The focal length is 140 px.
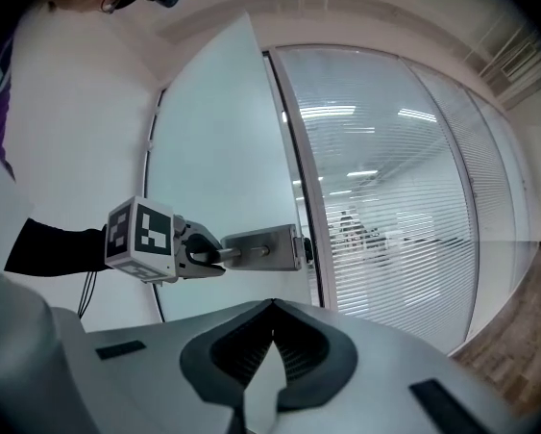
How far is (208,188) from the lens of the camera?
672 millimetres

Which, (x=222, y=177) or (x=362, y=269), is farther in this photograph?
(x=222, y=177)

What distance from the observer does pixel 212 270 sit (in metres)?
0.253

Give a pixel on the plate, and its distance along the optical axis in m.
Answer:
[260, 250], 0.262 m

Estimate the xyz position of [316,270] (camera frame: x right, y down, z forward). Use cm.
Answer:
(18.6, 21.6, 54.5)

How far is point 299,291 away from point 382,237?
42.7 cm

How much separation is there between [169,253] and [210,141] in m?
0.723

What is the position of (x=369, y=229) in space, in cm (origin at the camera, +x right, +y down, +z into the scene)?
(41.5, 4.8, 53.5)

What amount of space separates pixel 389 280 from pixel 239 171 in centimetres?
84.2

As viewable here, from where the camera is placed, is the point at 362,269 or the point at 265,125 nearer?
the point at 362,269

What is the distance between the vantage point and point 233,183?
0.655 metres

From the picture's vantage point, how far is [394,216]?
1.711ft

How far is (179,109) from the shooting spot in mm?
790

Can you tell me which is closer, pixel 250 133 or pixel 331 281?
pixel 331 281

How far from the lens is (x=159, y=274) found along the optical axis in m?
0.143

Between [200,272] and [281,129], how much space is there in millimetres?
688

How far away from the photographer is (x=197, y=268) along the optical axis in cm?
22.9

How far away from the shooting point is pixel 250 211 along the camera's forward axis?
2.064 ft
